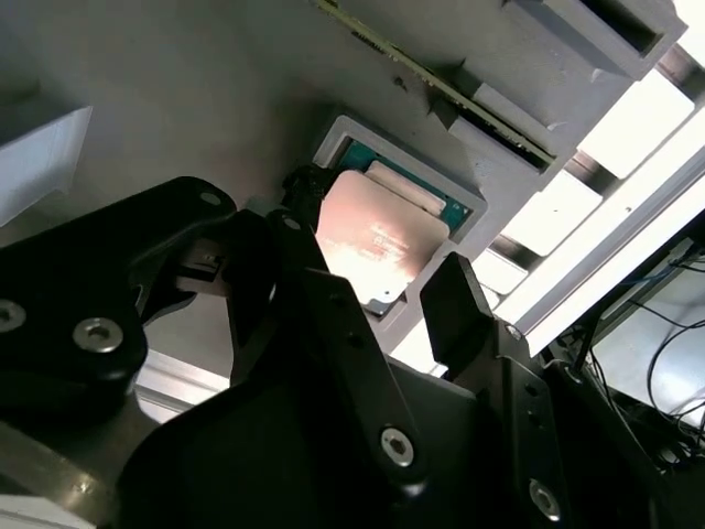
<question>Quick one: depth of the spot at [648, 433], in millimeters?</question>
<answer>The camera is 1492 mm from the spot at [648, 433].</answer>
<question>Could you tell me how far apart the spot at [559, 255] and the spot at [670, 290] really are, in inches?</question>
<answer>Estimated: 44.6 in.</answer>
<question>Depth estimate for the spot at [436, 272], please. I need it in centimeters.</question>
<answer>Its depth is about 15.2 cm.</answer>
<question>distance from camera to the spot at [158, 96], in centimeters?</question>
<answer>The camera is 13.5 cm from the spot at [158, 96].</answer>
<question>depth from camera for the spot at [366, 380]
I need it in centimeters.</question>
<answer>The camera is 7.5 cm from the spot at [366, 380].</answer>
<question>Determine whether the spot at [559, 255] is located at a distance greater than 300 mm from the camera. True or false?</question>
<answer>False.</answer>
